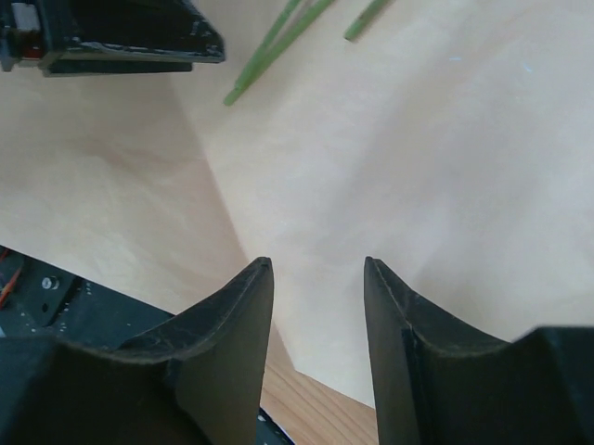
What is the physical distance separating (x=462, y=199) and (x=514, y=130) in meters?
0.038

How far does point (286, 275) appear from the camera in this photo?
0.220 meters

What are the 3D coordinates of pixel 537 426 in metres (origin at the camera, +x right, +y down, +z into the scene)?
(0.022, 0.019, 0.035)

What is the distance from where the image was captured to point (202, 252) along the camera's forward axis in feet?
0.801

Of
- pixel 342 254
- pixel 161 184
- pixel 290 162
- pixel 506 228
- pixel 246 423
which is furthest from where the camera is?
pixel 161 184

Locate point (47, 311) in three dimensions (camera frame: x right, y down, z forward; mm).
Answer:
(-181, 65, 299)

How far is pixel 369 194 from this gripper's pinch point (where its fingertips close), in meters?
0.070

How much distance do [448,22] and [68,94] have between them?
23.0cm

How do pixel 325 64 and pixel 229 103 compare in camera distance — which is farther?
pixel 229 103

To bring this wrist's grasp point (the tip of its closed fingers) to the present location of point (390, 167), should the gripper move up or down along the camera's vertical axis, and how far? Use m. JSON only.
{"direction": "up", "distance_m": 0.045}

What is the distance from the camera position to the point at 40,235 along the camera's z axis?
22.7 centimetres

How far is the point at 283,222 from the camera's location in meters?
0.224

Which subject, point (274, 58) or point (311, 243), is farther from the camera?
point (274, 58)

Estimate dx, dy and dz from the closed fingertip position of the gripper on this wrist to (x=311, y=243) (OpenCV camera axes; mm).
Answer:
(5, -6, 65)

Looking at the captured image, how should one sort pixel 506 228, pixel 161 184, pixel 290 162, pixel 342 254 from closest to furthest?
pixel 506 228, pixel 342 254, pixel 290 162, pixel 161 184

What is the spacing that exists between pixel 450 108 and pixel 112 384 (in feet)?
0.603

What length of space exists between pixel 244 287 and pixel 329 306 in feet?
0.339

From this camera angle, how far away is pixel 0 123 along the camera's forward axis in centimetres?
23.9

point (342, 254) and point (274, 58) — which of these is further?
point (274, 58)

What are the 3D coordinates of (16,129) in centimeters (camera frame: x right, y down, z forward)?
(-16.4, -5.5, 24.0)

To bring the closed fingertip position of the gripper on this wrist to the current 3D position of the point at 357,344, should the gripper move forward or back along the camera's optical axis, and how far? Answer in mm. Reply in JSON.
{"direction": "forward", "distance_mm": 47}

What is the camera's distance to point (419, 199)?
0.189 m

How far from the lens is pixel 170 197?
0.824 feet

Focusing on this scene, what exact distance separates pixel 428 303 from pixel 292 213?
132 mm

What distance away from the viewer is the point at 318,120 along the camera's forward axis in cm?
22.0

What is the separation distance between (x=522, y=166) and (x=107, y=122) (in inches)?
9.34

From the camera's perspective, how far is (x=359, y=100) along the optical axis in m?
0.209
